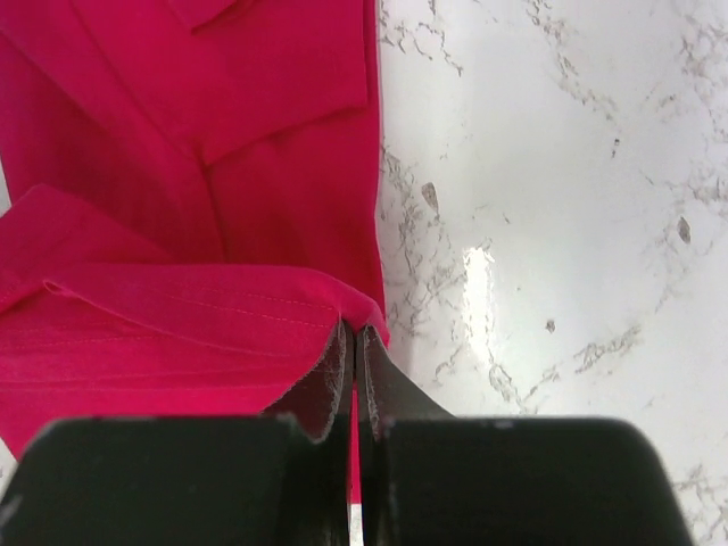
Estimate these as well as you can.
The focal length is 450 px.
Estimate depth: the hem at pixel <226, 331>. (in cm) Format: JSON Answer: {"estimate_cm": 17.4}
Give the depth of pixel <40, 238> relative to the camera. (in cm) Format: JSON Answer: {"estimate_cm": 19.2}
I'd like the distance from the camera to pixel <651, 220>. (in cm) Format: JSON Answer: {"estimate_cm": 22.3}
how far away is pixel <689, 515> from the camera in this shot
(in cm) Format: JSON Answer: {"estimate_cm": 25.1}
